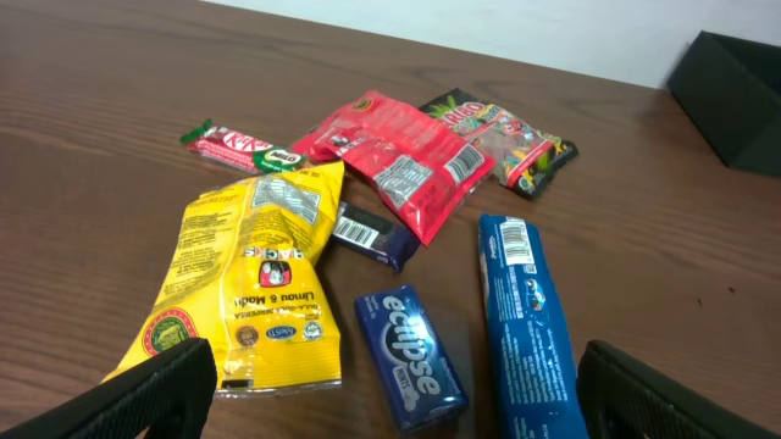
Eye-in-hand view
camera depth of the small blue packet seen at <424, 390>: 20 cm.
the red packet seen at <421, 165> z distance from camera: 31 cm.
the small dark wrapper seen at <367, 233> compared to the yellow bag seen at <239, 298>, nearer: The yellow bag.
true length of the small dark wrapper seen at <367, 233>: 6 cm.
